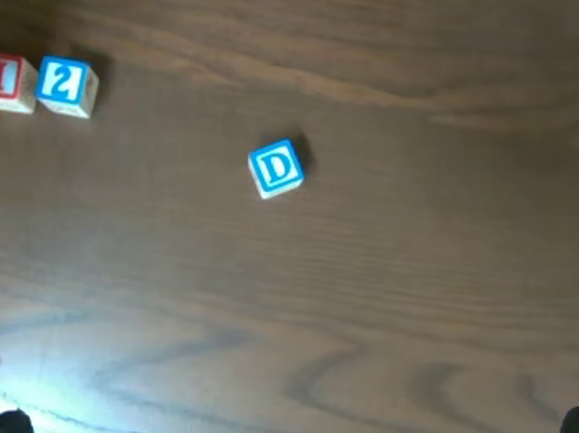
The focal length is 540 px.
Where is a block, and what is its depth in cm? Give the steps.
Location: (68, 85)
Endpoints: (62, 113), (73, 60)
Size in pixels = sqrt((73 - 62)^2 + (113 - 60)^2) = 54 px
True size: about 3.6 cm
Depth = focal length * true size / size in pixels = 540 * 3.6 / 54 = 36.0 cm
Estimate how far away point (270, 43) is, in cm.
39.8
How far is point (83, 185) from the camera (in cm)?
38.2
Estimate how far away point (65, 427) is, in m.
0.374
